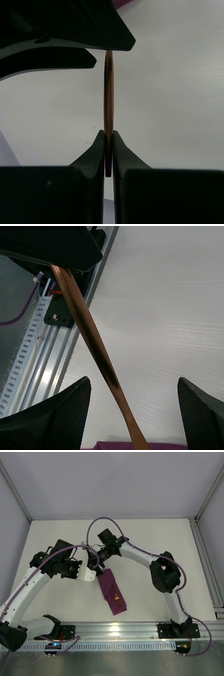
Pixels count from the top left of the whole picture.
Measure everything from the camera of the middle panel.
Question: Should the end effector go left or right so it's aligned with the knife located at x=97, y=352?
Answer: Left.

Question: How far is the knife located at x=97, y=352 from me, looking through this camera?
Answer: 124 mm.

